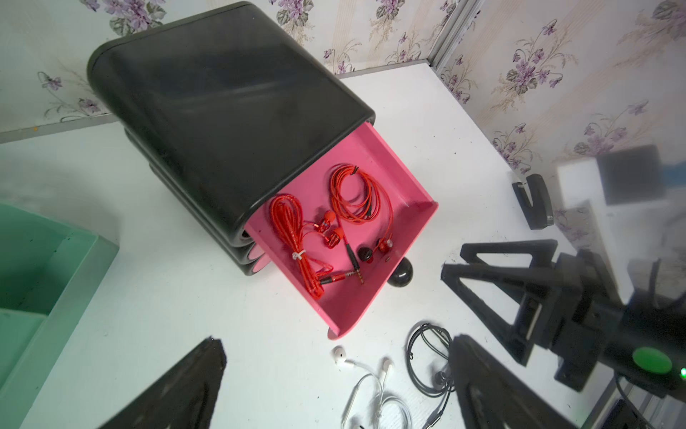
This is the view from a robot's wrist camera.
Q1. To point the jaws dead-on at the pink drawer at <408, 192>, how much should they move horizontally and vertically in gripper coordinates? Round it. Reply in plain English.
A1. In the end effector's frame, pointing the fingers straight at the pink drawer at <408, 192> calls for a shift of 8 centimetres right and 2 centimetres down.

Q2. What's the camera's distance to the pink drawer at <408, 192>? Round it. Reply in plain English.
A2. In this image, the depth of the pink drawer at <408, 192> is roughly 28 centimetres.

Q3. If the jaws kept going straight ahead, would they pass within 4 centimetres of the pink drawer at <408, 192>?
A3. nope

